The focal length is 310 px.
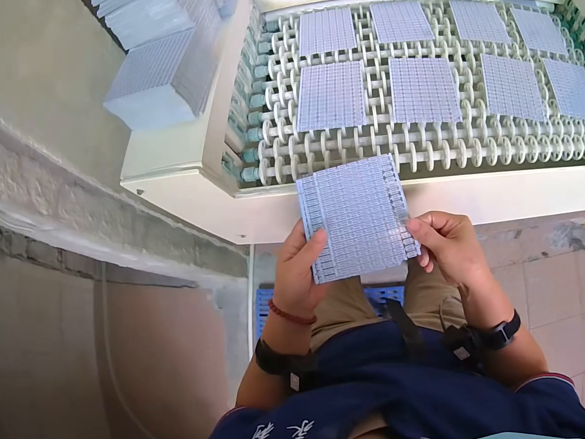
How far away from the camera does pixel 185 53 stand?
329mm

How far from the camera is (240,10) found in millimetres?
459

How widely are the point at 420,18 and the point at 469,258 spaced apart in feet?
1.457

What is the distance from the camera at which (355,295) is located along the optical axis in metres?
0.632

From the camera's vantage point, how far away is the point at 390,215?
344 millimetres

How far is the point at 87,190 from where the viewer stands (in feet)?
1.845

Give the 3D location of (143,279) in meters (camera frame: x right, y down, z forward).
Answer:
(-0.740, 0.296, 1.365)

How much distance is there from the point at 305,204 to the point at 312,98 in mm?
182

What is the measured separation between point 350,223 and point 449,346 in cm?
20.4

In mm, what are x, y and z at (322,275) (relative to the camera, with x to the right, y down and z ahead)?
(33, 65, 355)

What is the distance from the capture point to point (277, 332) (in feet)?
1.213

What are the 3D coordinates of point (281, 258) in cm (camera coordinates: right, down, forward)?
(-1.4, 4.6, 36.1)

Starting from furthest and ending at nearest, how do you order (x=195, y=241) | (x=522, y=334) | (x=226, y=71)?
(x=195, y=241), (x=226, y=71), (x=522, y=334)

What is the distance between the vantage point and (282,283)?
1.177ft

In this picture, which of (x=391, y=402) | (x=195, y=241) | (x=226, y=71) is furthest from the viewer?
(x=195, y=241)

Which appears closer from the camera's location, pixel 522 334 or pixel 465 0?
pixel 522 334

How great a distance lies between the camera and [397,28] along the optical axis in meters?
0.447

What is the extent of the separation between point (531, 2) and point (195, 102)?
27.85 inches

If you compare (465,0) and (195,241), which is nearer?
(465,0)

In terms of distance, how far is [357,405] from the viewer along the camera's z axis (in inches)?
9.23

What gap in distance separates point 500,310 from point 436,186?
0.193 m

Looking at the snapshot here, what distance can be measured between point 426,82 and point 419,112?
5.9cm
